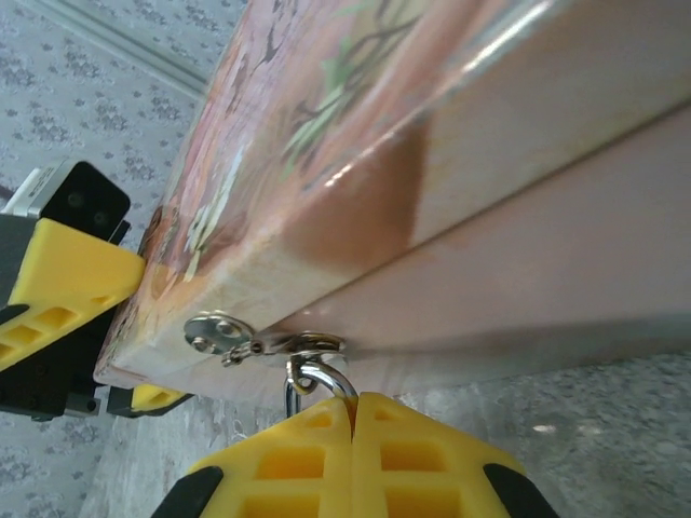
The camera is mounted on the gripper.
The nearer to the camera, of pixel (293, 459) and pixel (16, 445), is pixel (293, 459).
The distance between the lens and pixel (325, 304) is 7.5 cm.
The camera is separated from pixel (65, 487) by 59.9 cm.
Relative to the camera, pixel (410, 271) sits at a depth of 6.3 cm.
